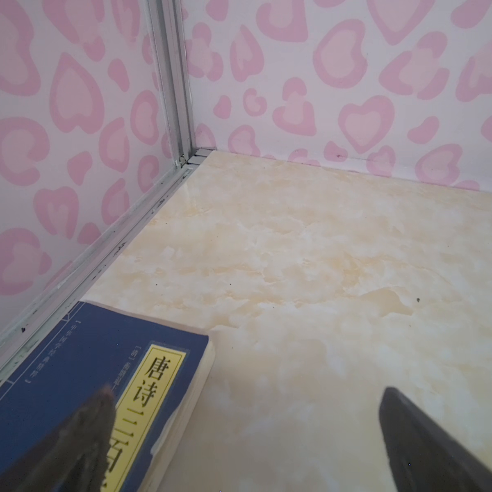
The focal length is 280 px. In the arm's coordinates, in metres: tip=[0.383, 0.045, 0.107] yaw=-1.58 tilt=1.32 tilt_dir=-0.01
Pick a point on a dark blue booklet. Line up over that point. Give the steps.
Dark blue booklet: at (65, 383)
Where the gripper would land: (241, 478)
Error right in the picture ≈ -0.116 m
Error up in the picture ≈ 0.046 m
Picture right, in the arm's axes = (cos(yaw), sin(yaw)) = (cos(-1.58), sin(-1.58)) = (-0.009, -1.000)
Picture up, in the arm's axes = (-sin(yaw), cos(yaw)) = (1.000, -0.009)
Move = error right × picture right + error up × picture up = -0.116 × (-0.009, -1.000) + 0.046 × (1.000, -0.009) = (0.047, 0.116) m
Target = tip + move = (0.383, 0.045) + (0.047, 0.116) = (0.430, 0.161) m
Length of the move = √(0.047² + 0.116²) = 0.125 m
Lined up to begin with (within 0.02 m)? 0.125 ≥ 0.02, so no
